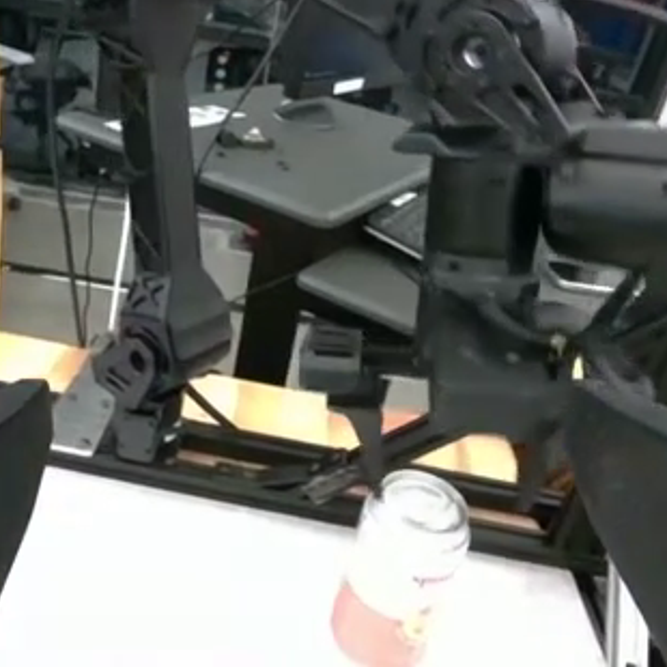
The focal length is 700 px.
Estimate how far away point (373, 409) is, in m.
0.378
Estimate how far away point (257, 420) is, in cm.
66.2
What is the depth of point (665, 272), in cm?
30.0
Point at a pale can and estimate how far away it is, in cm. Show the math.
Pixel: (403, 571)
Edges: (347, 554), (445, 585)
Apparent size = √((445 - 347)² + (585 - 554)²) = 103 px
Actual size ≈ 6.1 cm
Distance from the camera = focal length · actual size / apparent size = 700 · 6.1 / 103 = 41.5 cm
